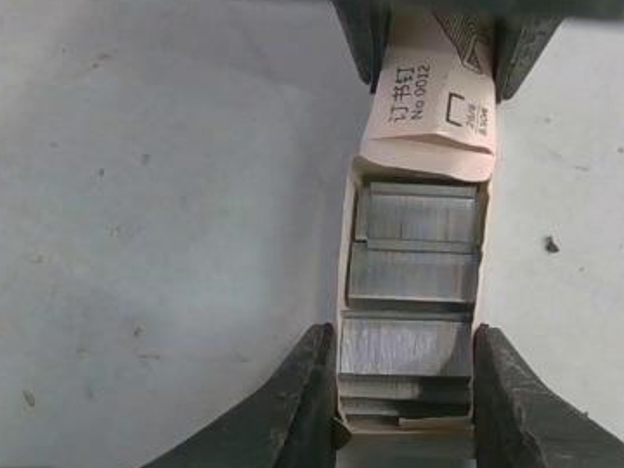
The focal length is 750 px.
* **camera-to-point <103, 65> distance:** 198 mm
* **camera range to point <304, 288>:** 163 mm
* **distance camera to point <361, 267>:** 149 mm
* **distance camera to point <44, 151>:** 190 mm
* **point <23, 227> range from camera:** 181 mm
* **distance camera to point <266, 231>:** 171 mm
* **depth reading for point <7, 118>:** 196 mm
